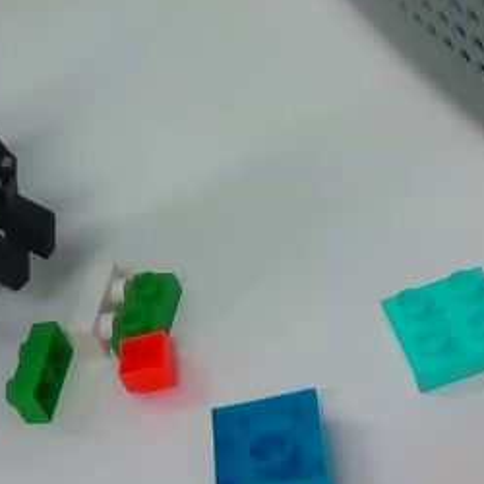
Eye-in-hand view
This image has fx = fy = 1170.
If this photo were mirrored by mistake, on which side of the red block seen at (148, 363) would the teal block seen at (453, 328) appear, right or left?

left

Which side of the red block seen at (148, 363) needs a block so the teal block seen at (453, 328) can't slide sideways into it, right or left, from the camera's view?

right

